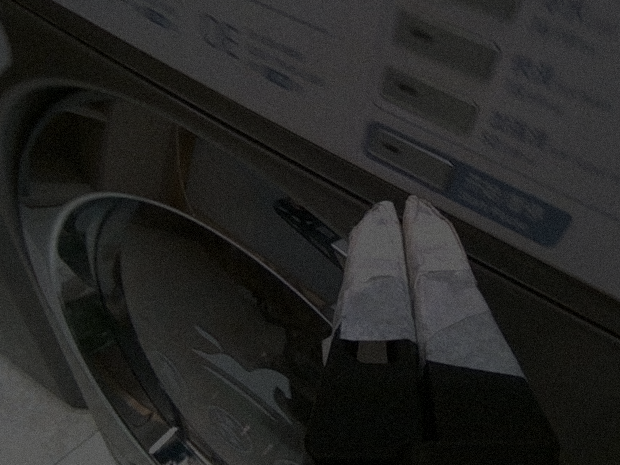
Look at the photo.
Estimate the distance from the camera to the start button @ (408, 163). I'd say 14.7 cm.
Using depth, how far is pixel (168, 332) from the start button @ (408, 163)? They're about 33.3 cm apart.
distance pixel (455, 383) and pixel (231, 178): It's about 17.1 cm.
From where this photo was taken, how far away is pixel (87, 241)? It's 42.5 cm away.
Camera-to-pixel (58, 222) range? I'd say 39.8 cm.
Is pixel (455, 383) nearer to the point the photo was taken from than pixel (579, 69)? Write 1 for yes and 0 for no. 1
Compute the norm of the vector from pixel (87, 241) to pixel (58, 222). About 3.3 cm apart.
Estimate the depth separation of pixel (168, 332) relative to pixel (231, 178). Pixel (168, 332) is 19.7 cm farther back.
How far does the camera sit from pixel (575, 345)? Depth: 15.0 cm.
